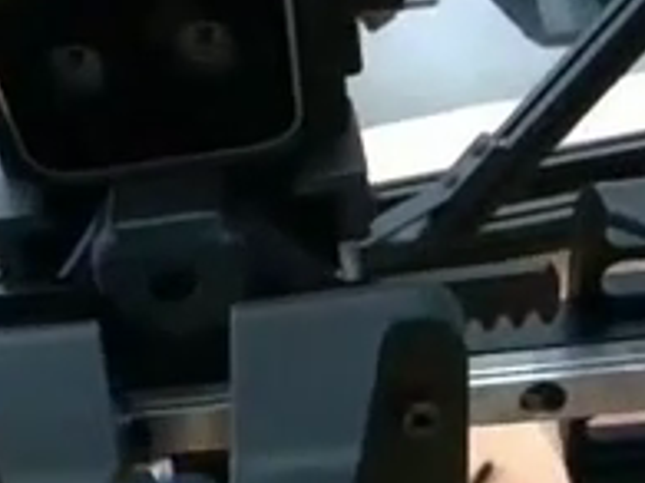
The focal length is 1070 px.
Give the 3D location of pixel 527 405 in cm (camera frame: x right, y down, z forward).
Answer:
(2.9, 2.4, 16.6)

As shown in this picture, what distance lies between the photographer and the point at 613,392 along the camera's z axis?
0.166 metres

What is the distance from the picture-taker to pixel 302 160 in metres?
0.170

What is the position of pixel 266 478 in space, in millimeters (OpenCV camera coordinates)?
(-7, 29, 133)

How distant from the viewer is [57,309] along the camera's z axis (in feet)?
0.522

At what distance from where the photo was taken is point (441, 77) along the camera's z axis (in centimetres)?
268.9

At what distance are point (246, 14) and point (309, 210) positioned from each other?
1.27 inches

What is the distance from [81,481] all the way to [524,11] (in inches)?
76.85

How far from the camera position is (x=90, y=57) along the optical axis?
15.2 centimetres

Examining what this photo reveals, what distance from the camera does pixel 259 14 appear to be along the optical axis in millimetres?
151

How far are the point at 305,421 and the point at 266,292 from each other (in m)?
0.032

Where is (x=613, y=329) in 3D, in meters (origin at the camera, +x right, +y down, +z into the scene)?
(0.041, 0.013, 0.169)

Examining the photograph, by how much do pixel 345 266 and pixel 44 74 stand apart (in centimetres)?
5.6

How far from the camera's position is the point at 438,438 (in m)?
0.150

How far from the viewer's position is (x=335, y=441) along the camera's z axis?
0.136 m

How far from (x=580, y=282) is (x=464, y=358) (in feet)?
0.106

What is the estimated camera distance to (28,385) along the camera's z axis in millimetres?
139

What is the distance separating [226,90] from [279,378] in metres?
0.046
